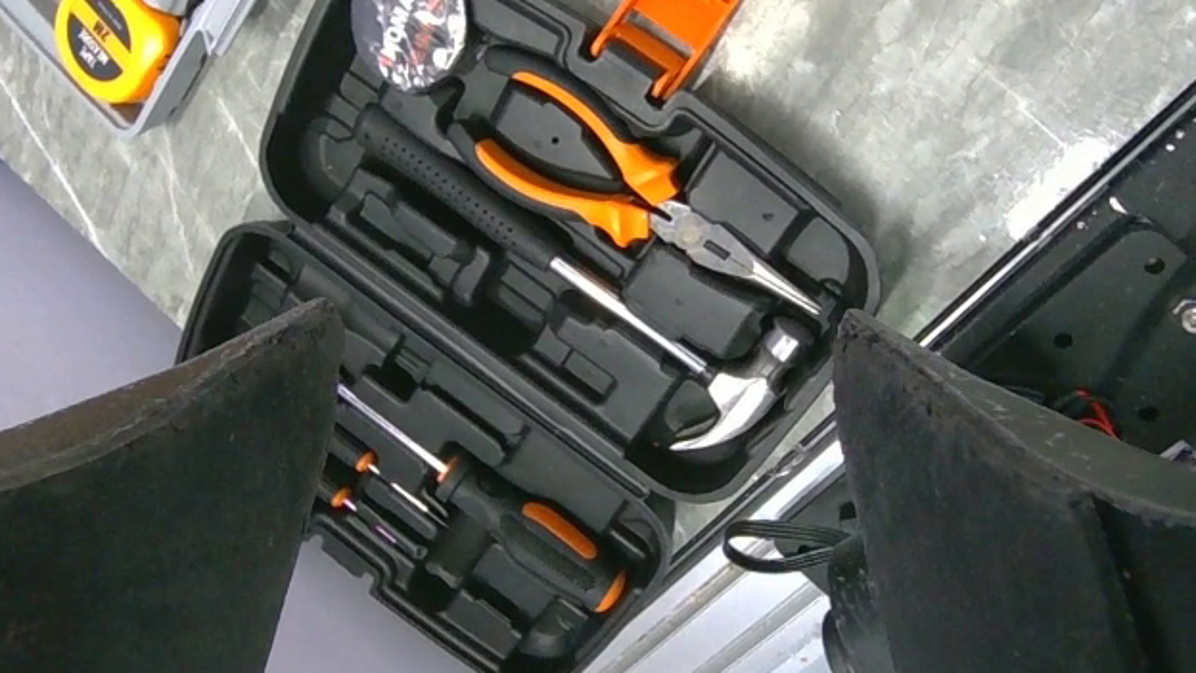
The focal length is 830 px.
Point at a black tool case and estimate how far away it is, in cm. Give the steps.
Location: (506, 372)
Edges: (261, 156), (738, 488)
Apparent size = sqrt((738 - 261)^2 + (488 - 156)^2) = 581 px
Real size ≈ 25.0 cm
Depth = focal length * real size / apparent size = 830 * 25.0 / 581 = 35.7 cm
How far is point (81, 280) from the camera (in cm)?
46.9
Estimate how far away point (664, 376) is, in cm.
34.0
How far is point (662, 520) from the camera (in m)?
0.358
